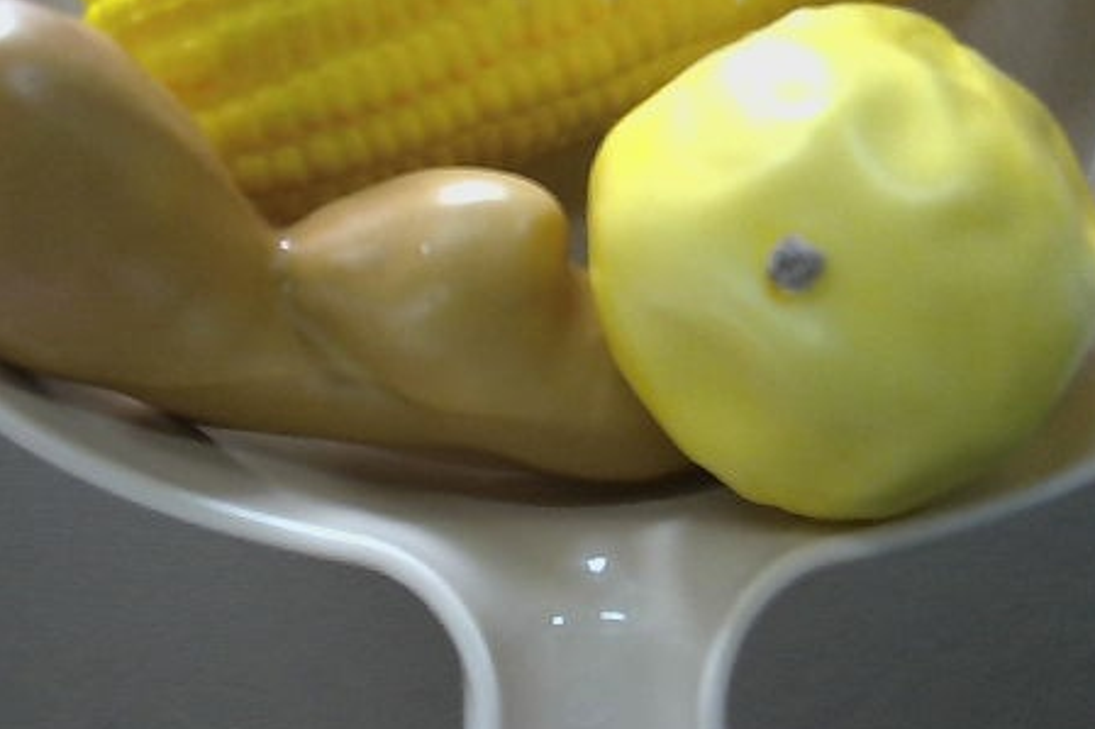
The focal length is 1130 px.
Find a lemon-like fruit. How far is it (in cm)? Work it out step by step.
Location: (862, 266)
Opposite edges: (699, 61), (996, 457)
Size in the image = √((996 − 699)² + (457 − 61)²) = 495 px
Real size ≈ 6.0 cm
Depth = focal length × real size ÷ size in the image = 1130 × 6.0 ÷ 495 = 13.7 cm
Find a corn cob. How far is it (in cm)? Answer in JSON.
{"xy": [359, 23], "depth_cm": 14.9}
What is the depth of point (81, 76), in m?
0.118
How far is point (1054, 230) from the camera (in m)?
0.129
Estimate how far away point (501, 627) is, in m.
0.137
